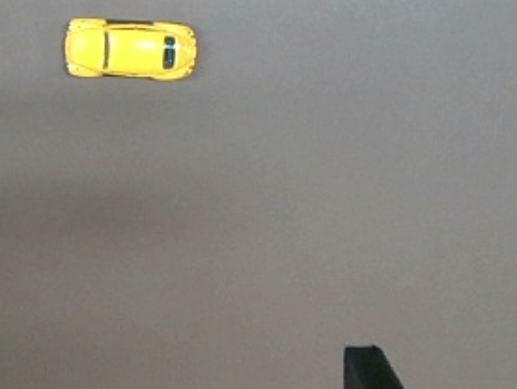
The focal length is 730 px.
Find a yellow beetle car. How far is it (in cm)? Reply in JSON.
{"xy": [131, 47], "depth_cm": 56.3}
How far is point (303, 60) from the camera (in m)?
0.594
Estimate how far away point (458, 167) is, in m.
0.598
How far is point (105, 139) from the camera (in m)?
0.610
